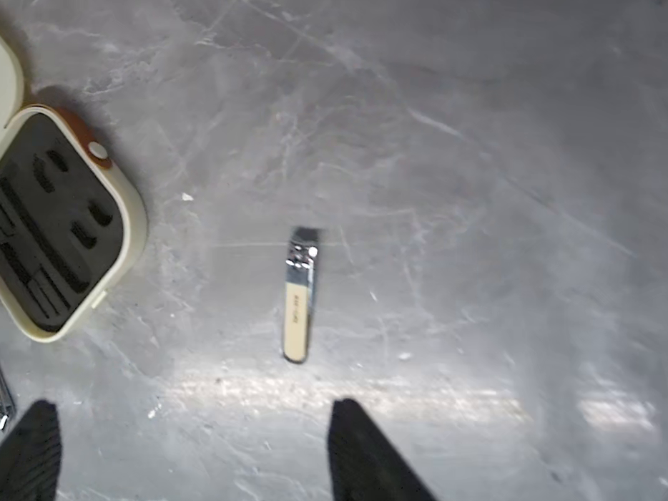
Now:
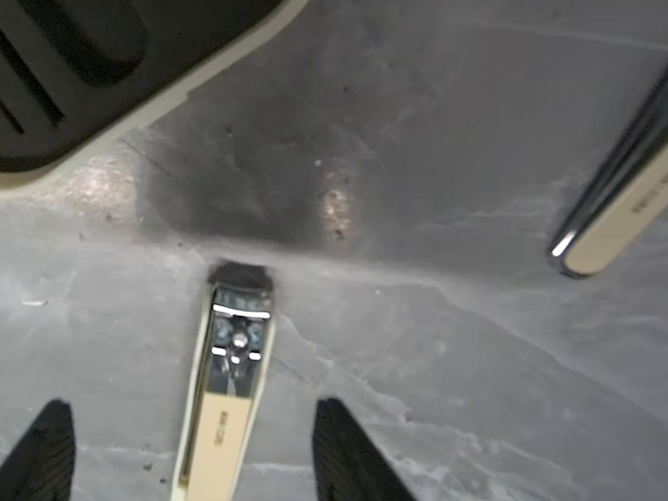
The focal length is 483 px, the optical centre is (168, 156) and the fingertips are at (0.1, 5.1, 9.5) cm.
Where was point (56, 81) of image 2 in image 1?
[66, 293]
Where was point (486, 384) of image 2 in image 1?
[289, 441]
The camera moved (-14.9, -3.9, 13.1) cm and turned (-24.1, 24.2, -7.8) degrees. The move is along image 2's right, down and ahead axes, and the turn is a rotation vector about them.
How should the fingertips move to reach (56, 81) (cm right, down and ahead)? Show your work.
Match in image 1: (66, 293)
Lens distortion: small
With the camera's turn undone = (66, 293) rotated by (24.1, -24.2, 7.8) degrees = (-188, 56)
Parallax in x = -188 - 56 = -244 px
Pixels from centre = -188 - 168 = -356 px
Depth = (focal length * move right - pixels from centre * move ahead) / parallax = (483 * (-14.9) - (-356) * 13.1) / (-244) = (-7196.7 - (-4663.6)) / (-244) = -2533.1 / (-244) = 10.4 cm
Right of the camera = (x - centre x) * depth / focal length = (56 - 168) * 10.4 / 483 = -2.4 cm
Down from the camera = (y - centre y) * depth / focal length = (81 - 156) * 10.4 / 483 = -1.6 cm
Offset = (right, down, depth) - fingertips = (-2.4, -1.6, 10.4) - (0.1, 5.1, 9.5) = (-2.5, -6.7, 0.9) cm
Between the fingers? no
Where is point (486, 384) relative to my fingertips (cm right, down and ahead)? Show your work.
Match in image 1: (289, 441)
Lens distortion: small
With the camera's turn undone = (289, 441) rotated by (24.1, -24.2, 7.8) degrees = (55, 207)
Parallax in x = 55 - 486 = -431 px
Pixels from centre = 55 - 168 = -113 px
Depth = (focal length * move right - pixels from centre * move ahead) / parallax = (483 * (-14.9) - (-113) * 13.1) / (-431) = (-7196.7 - (-1480.3)) / (-431) = -5716.4 / (-431) = 13.3 cm
Right of the camera ~ 8.8 cm
Down from the camera ~ 5.9 cm
Offset = (right, down, depth) - fingertips = (8.8, 5.9, 13.3) - (0.1, 5.1, 9.5) = (8.7, 0.8, 3.8) cm
Between the fingers? no
